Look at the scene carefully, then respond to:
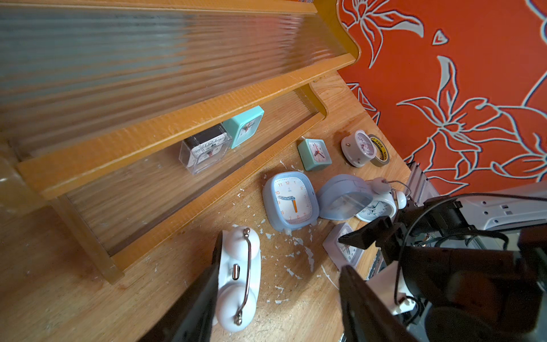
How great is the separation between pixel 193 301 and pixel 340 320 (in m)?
0.061

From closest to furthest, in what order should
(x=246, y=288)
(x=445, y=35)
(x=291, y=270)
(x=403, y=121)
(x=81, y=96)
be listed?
1. (x=81, y=96)
2. (x=246, y=288)
3. (x=291, y=270)
4. (x=445, y=35)
5. (x=403, y=121)

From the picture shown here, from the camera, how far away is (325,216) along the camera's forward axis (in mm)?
365

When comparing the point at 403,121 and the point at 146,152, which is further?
the point at 403,121

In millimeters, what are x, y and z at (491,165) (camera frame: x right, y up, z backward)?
(685, 0, -609)

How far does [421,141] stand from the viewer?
2.325 feet

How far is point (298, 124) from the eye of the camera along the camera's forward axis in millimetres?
464

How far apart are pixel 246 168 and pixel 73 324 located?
240 mm

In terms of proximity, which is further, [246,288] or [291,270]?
[291,270]

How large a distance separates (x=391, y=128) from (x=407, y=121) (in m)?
0.059

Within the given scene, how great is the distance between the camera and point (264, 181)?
353 millimetres

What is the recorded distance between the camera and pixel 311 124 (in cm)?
46.1

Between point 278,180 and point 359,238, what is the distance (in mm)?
155

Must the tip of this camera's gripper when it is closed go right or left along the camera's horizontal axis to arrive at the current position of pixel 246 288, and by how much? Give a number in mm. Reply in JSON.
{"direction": "left", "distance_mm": 26}

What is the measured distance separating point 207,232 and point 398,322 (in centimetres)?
25.2

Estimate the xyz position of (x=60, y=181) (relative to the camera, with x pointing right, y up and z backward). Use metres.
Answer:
(-0.110, -0.008, -0.097)

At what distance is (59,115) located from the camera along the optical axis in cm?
11.3

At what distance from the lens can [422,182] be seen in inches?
27.55

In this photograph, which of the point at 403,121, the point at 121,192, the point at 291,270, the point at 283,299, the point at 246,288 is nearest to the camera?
the point at 246,288

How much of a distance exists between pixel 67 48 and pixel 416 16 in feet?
2.707

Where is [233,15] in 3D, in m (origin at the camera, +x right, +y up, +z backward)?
(-0.055, 0.181, -0.247)

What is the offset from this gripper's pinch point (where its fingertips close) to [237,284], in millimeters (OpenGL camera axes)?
(-37, -55, -86)

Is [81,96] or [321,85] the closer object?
[81,96]

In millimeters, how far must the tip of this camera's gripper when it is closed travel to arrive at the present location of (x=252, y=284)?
114

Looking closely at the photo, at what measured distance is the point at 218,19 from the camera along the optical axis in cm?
22.7

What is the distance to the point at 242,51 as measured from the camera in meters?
0.224

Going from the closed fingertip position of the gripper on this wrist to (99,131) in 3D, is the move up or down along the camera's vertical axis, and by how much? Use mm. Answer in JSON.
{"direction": "up", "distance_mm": 70}
